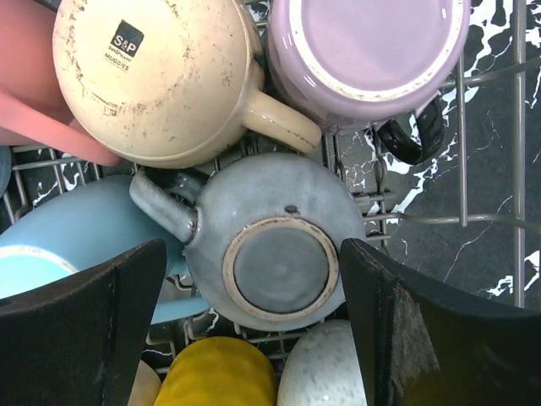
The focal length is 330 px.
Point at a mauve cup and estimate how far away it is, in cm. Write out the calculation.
Location: (356, 63)
Edges: (270, 65), (455, 65)
Size in the image = 455 − 270 = 185 px
True size ≈ 7.8 cm
Depth = focal length × true size / size in the image = 330 × 7.8 / 185 = 13.9 cm
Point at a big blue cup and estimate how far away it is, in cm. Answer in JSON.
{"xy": [93, 223], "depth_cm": 15.9}
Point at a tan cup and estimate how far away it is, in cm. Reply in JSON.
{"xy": [161, 78], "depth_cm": 13.4}
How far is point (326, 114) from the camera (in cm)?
15.2
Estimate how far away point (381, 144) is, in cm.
23.8
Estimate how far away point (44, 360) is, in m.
0.066
